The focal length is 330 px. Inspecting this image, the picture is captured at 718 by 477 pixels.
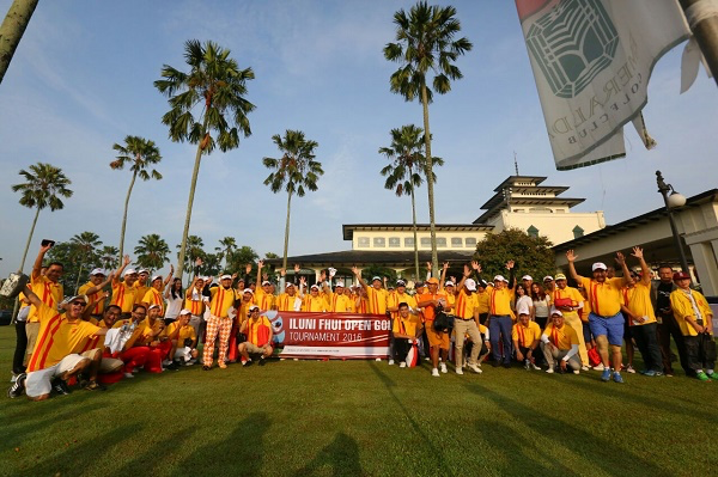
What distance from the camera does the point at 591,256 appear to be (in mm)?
21906

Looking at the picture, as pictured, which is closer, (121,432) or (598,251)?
(121,432)

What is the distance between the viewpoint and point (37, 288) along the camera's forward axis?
5.30 m

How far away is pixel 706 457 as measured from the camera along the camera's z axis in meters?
2.78

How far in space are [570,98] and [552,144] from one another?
302mm

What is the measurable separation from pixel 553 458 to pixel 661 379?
4.55 metres

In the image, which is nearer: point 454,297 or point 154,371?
point 154,371

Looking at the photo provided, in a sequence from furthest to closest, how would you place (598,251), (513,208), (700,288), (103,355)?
(513,208), (598,251), (700,288), (103,355)

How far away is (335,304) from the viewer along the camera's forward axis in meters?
9.77

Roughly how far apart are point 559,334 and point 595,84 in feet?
19.7

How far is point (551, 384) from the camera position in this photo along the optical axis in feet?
17.6

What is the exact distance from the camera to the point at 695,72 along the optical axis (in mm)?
1504

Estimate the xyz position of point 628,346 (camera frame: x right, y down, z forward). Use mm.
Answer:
(5525, 2205, 6676)

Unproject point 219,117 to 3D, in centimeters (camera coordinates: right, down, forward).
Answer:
(-625, -542, 1462)

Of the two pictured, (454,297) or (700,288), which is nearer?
(454,297)

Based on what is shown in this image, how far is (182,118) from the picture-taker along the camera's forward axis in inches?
564

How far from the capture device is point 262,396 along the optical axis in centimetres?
468

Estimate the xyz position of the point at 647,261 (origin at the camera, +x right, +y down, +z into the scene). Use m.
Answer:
(21.94, 1.73, 24.75)

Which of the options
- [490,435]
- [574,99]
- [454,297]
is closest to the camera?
[574,99]

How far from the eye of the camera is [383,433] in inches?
130

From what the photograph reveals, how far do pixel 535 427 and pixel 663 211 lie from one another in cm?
1860

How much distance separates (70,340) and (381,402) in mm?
4876

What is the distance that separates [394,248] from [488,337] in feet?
101
